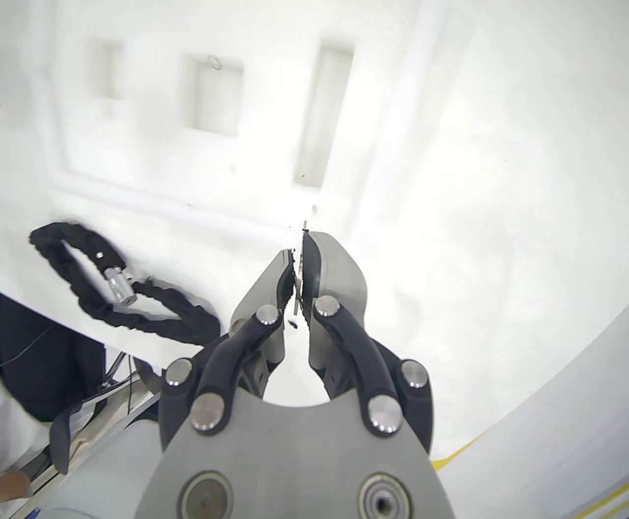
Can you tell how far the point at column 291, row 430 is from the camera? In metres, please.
0.055 metres or so.
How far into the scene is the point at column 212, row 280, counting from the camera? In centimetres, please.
The depth is 27.7 centimetres.
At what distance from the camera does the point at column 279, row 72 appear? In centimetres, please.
15.9 centimetres or so.
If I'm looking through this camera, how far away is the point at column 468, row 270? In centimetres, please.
Its depth is about 22.4 centimetres.
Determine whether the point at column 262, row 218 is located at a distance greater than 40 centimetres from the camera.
no
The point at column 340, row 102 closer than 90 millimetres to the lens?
no
